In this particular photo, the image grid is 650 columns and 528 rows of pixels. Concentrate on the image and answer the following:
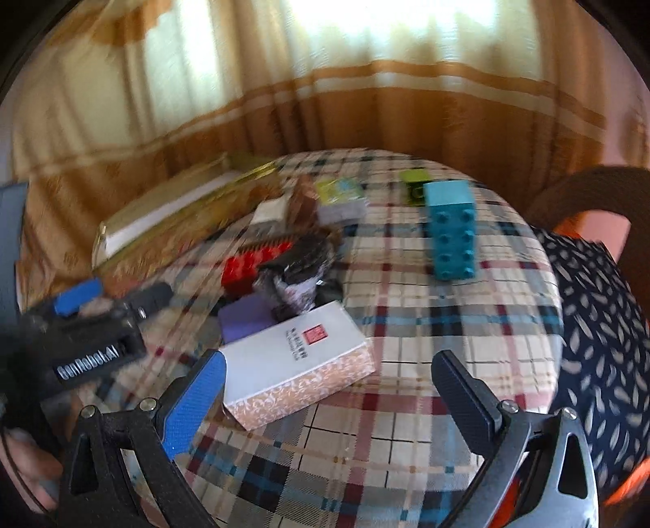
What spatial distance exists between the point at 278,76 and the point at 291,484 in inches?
31.35

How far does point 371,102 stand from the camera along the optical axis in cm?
48.7

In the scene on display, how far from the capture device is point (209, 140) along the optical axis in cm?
82.6

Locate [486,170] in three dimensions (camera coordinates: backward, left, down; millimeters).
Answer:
(-431, -352, -243)

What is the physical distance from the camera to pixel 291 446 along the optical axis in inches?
3.95

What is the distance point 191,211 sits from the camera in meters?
0.252

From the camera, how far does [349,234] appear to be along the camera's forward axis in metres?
0.238

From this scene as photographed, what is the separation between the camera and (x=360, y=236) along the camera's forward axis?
0.760ft

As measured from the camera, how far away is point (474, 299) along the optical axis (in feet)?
0.482

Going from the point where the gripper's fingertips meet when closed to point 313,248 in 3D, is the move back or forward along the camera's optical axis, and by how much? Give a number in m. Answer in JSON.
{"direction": "forward", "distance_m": 0.028}

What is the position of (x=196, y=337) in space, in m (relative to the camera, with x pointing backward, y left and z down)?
(-0.169, 0.100, 0.044)

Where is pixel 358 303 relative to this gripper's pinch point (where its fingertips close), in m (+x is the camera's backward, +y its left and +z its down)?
(-0.040, -0.020, -0.020)

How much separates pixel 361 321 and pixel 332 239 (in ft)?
0.284

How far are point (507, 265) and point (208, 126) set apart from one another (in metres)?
1.063

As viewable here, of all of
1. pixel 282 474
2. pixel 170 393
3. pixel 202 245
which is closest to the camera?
pixel 170 393

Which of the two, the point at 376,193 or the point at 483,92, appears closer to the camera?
the point at 376,193

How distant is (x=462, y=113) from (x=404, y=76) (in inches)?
5.83

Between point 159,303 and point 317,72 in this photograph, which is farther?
point 317,72

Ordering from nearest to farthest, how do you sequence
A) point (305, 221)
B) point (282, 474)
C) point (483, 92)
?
point (282, 474)
point (305, 221)
point (483, 92)

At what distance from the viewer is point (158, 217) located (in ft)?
1.151

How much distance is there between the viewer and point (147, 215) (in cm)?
35.8

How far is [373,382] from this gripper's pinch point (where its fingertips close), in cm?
2.9

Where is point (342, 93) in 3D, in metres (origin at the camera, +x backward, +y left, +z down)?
(-0.478, -0.035, -0.451)

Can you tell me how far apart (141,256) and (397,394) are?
0.285 m

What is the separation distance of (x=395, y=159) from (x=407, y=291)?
0.959 feet

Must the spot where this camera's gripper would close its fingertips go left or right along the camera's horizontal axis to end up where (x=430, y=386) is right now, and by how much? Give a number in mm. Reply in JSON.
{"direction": "right", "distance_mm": 51}
